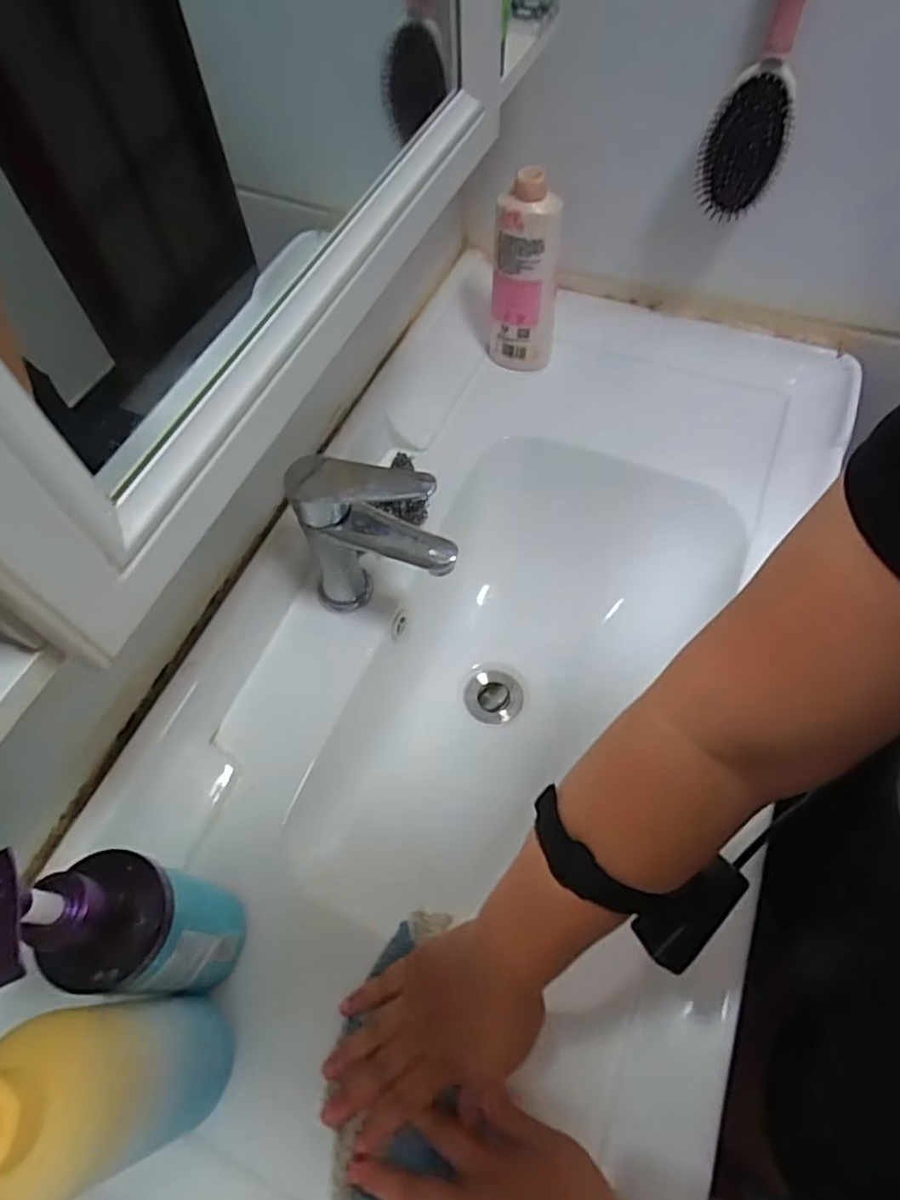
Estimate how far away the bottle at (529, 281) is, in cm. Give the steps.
Endpoints: (532, 166), (518, 371)
True size ~ 21.0 cm
Size in the image = sqrt((532 - 518)**2 + (371 - 166)**2) = 205 px
Focal length ~ 660 px
Depth = focal length * true size / size in the image = 660 * 21.0 / 205 = 67.6 cm
